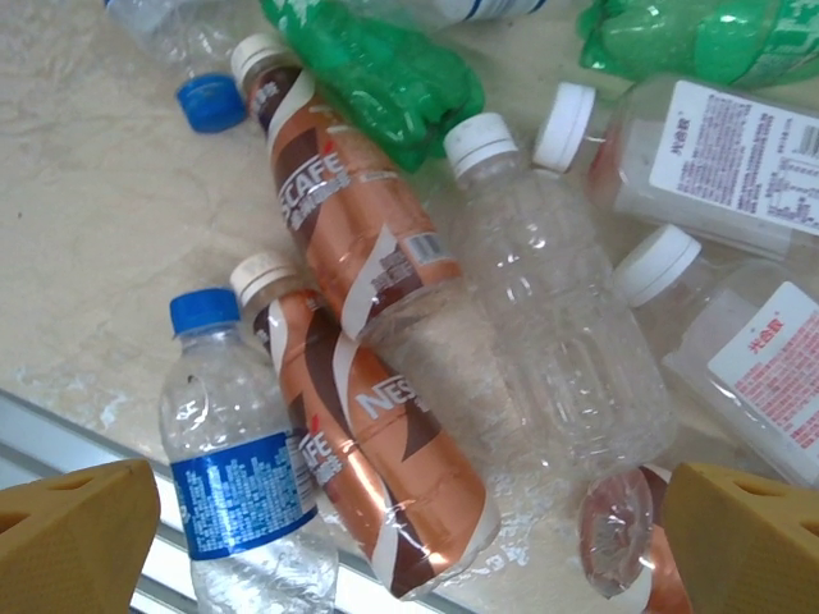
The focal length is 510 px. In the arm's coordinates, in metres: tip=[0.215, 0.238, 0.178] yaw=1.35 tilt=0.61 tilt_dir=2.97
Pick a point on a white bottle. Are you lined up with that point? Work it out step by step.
White bottle: at (732, 329)
Where the gripper would land if lowered straight down: (421, 424)
Gap right in the image ~ 0.131 m
Gap up in the image ~ 0.040 m
Image right, in the arm's axes = (cos(yaw), sin(yaw)) = (cos(1.35), sin(1.35)) = (0.219, 0.976)
Image up, in the arm's axes = (-sin(yaw), cos(yaw)) = (-0.976, 0.219)
Move = gap right * image right + gap up * image up = 0.131 * (0.219, 0.976) + 0.040 * (-0.976, 0.219) = (-0.010, 0.137) m
Target = tip + move = (0.215, 0.238) + (-0.010, 0.137) = (0.205, 0.375) m
Length of the move = sqrt((-0.010)**2 + 0.137**2) = 0.137 m
Lined up (within 0.02 m)? 0.137 >= 0.02, so no
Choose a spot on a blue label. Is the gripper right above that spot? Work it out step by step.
Blue label: at (246, 495)
Where the gripper would land if lowered straight down: (421, 424)
Gap right in the image ~ -0.072 m
Gap up in the image ~ -0.028 m
Image right, in the arm's axes = (cos(yaw), sin(yaw)) = (cos(1.35), sin(1.35)) = (0.219, 0.976)
Image up, in the arm's axes = (-sin(yaw), cos(yaw)) = (-0.976, 0.219)
Move = gap right * image right + gap up * image up = -0.072 * (0.219, 0.976) + (-0.028) * (-0.976, 0.219) = (0.012, -0.076) m
Target = tip + move = (0.215, 0.238) + (0.012, -0.076) = (0.227, 0.162) m
Length of the move = sqrt(0.012**2 + (-0.076)**2) = 0.077 m
Lined up (within 0.02 m)? 0.077 >= 0.02, so no
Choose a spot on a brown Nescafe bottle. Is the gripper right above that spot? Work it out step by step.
Brown Nescafe bottle: at (405, 491)
Where the gripper would land if lowered straight down: (421, 424)
Gap right in the image ~ -0.006 m
Gap up in the image ~ -0.025 m
Image right, in the arm's axes = (cos(yaw), sin(yaw)) = (cos(1.35), sin(1.35)) = (0.219, 0.976)
Image up, in the arm's axes = (-sin(yaw), cos(yaw)) = (-0.976, 0.219)
Move = gap right * image right + gap up * image up = -0.006 * (0.219, 0.976) + (-0.025) * (-0.976, 0.219) = (0.023, -0.011) m
Target = tip + move = (0.215, 0.238) + (0.023, -0.011) = (0.238, 0.227) m
Length of the move = sqrt(0.023**2 + (-0.011)**2) = 0.025 m
Lined up (within 0.02 m)? 0.025 >= 0.02, so no
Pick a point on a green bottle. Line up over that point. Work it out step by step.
Green bottle: at (405, 88)
Where the gripper would land if lowered straight down: (421, 424)
Gap right in the image ~ -0.007 m
Gap up in the image ~ 0.147 m
Image right, in the arm's axes = (cos(yaw), sin(yaw)) = (cos(1.35), sin(1.35)) = (0.219, 0.976)
Image up, in the arm's axes = (-sin(yaw), cos(yaw)) = (-0.976, 0.219)
Move = gap right * image right + gap up * image up = -0.007 * (0.219, 0.976) + 0.147 * (-0.976, 0.219) = (-0.145, 0.025) m
Target = tip + move = (0.215, 0.238) + (-0.145, 0.025) = (0.070, 0.263) m
Length of the move = sqrt((-0.145)**2 + 0.025**2) = 0.147 m
Lined up to begin with (within 0.02 m)? 0.147 >= 0.02, so no
